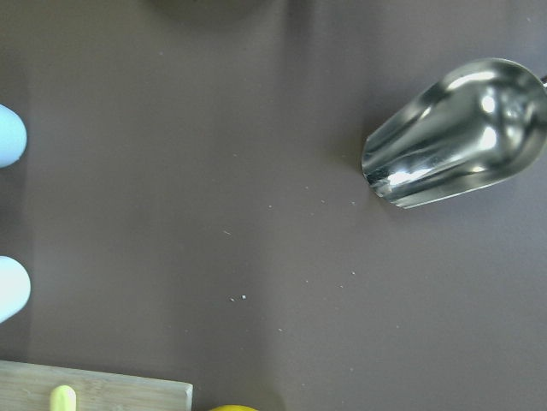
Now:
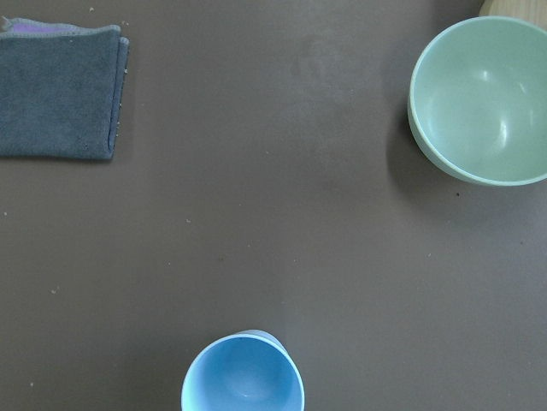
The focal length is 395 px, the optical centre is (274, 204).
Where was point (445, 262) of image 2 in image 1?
[175, 61]
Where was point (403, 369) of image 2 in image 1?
[126, 150]
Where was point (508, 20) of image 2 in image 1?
out of view
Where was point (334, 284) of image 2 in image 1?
[76, 74]
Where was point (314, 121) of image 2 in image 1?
out of view
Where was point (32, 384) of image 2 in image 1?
out of view
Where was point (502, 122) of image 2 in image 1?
out of view
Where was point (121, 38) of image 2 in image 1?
out of view
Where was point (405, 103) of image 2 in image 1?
out of view
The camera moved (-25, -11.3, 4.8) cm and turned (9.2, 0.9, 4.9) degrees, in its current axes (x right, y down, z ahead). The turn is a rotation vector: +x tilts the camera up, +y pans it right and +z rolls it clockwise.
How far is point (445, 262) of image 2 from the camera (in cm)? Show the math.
Same point in image 1: (175, 61)
Lens distortion: small
Corrected for the turn = (175, 61) rotated by (-9.2, -0.9, -4.9) degrees = (164, 138)
Disparity in x = 164 - 445 = -281 px
Pixels from centre = 164 - 274 = -110 px
Depth = (focal length * move right - pixels from centre * move ahead) / disparity = (395 * (-25) - (-110) * 4.8) / (-281) = (-9875 - (-528)) / (-281) = -9347 / (-281) = 33.3 cm
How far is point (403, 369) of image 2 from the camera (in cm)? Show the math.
Same point in image 1: (126, 150)
Lens distortion: small
Corrected for the turn = (126, 150) rotated by (-9.2, -0.9, -4.9) degrees = (118, 227)
Disparity in x = 118 - 403 = -285 px
Pixels from centre = 118 - 274 = -156 px
Depth = (focal length * move right - pixels from centre * move ahead) / disparity = (395 * (-25) - (-156) * 4.8) / (-285) = (-9875 - (-748.8)) / (-285) = -9126.2 / (-285) = 32.0 cm
